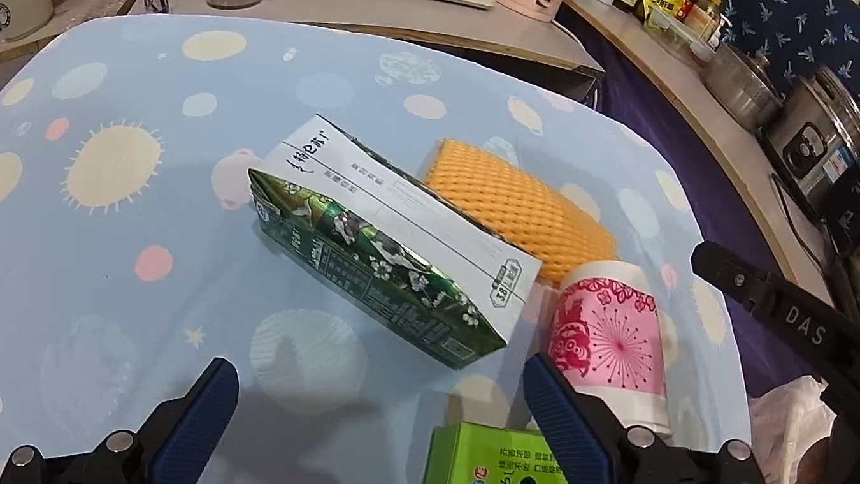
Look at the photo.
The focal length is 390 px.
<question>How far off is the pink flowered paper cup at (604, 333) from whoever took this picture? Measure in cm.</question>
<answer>15 centimeters.</answer>
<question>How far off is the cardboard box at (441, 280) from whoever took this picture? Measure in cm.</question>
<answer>14 centimeters.</answer>
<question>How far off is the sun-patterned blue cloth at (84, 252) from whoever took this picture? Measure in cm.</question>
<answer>16 centimeters.</answer>
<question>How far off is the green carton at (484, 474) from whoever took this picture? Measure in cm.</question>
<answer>12 centimeters.</answer>
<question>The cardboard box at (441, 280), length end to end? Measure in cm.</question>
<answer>12 centimeters.</answer>
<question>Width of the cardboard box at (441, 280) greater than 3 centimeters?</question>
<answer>Yep.</answer>
